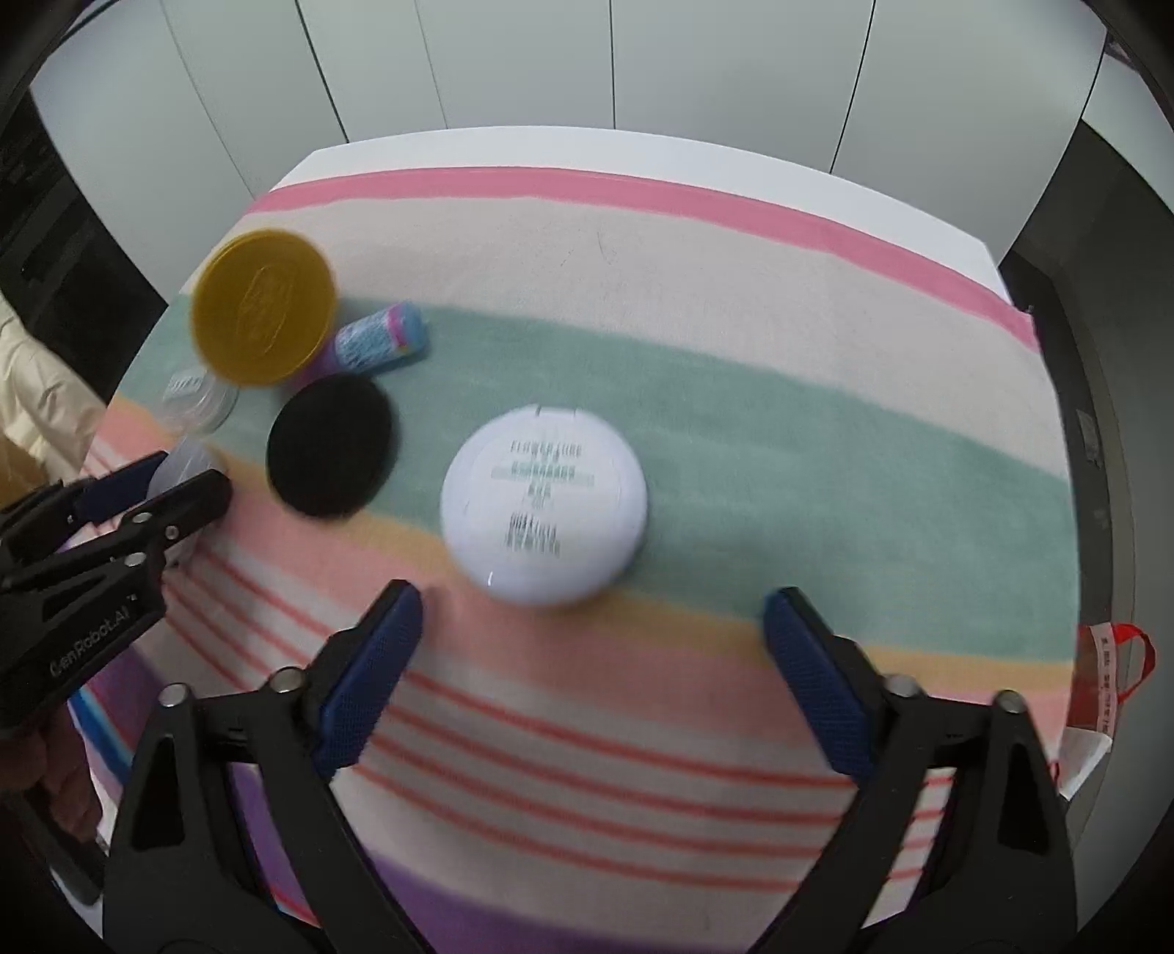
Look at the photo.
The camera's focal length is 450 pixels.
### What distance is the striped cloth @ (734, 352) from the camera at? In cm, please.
Its depth is about 15.1 cm.

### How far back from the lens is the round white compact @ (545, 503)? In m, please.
About 0.116 m.

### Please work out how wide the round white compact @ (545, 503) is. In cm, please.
That'd be about 5.6 cm.

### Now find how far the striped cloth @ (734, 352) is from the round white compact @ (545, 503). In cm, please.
Looks like 8.7 cm.

